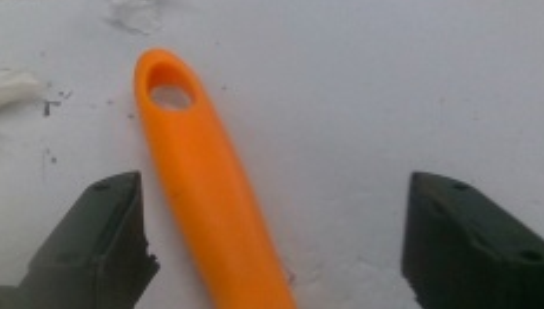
Input: Tell me how far into the scene the orange plastic brush handle at pixel (220,237) sits, measured from the camera.
Options: 256 millimeters | 136 millimeters | 38 millimeters | 72 millimeters
Output: 136 millimeters
Input: What's the range from the camera to the surface at (24,50)?
Options: 297 millimeters | 192 millimeters
Output: 192 millimeters
Input: what's the real distance the orange plastic brush handle at pixel (220,237) to the surface at (373,147)
Options: 69 millimeters | 127 millimeters
Output: 69 millimeters
Input: Which is the more faraway one, the surface at (78,5) or the surface at (52,126)?
Options: the surface at (78,5) | the surface at (52,126)
Output: the surface at (78,5)
